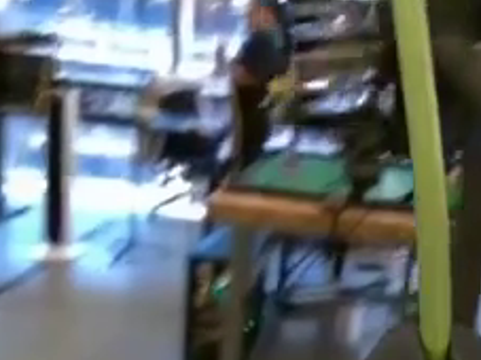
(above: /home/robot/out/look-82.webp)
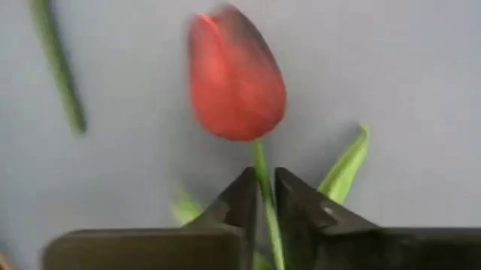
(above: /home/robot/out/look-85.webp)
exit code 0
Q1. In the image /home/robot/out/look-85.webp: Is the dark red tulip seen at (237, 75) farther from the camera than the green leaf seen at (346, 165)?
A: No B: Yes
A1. A

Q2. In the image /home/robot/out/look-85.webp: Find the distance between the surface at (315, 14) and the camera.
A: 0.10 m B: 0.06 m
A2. A

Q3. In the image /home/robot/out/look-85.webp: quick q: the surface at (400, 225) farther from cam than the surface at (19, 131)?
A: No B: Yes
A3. B

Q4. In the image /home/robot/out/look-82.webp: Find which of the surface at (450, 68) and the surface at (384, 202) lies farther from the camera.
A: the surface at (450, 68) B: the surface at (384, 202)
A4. B

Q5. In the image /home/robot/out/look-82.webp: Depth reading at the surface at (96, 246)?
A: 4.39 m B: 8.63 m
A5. A

